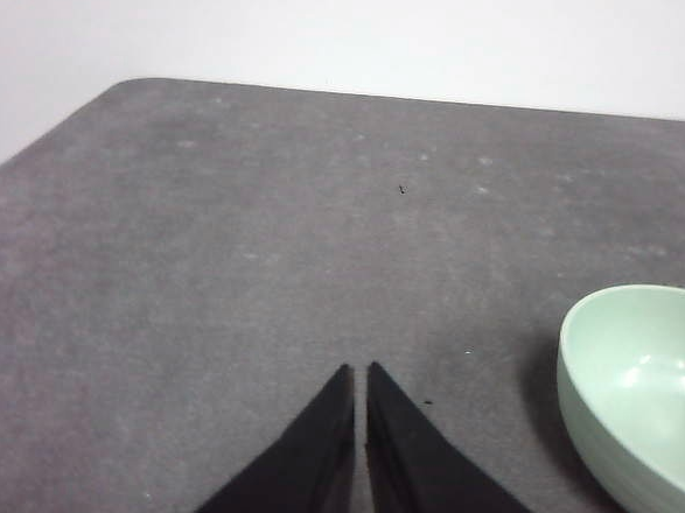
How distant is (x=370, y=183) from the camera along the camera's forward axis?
1.592 ft

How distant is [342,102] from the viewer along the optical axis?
0.680m

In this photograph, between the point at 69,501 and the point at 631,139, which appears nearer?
the point at 69,501

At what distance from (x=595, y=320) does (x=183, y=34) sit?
60.7 cm

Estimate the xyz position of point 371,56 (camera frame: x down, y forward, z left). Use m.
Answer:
(-0.260, 0.686, -0.038)

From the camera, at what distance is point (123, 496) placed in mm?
221

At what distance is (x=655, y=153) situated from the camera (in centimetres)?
60.4

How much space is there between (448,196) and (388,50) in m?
0.298

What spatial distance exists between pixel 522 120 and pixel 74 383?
58.9 centimetres

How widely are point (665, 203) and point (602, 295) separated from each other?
0.949 feet

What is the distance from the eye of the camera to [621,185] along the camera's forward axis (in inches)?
20.48

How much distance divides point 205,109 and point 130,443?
1.520ft

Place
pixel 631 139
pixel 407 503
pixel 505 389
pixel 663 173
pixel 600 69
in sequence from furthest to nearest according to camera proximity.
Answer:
pixel 600 69
pixel 631 139
pixel 663 173
pixel 505 389
pixel 407 503

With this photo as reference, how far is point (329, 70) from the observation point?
697 millimetres

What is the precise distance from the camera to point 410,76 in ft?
2.295

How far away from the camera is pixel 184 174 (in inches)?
18.67

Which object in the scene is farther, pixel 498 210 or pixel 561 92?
pixel 561 92

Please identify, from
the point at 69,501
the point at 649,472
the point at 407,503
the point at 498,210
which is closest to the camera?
the point at 407,503

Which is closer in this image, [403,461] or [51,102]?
[403,461]

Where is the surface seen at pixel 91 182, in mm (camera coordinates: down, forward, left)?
(-62, 449, 208)

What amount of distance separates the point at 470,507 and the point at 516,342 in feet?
0.864

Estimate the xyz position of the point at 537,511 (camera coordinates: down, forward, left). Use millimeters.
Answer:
(109, 226, -83)

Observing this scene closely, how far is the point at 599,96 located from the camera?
71.1 cm
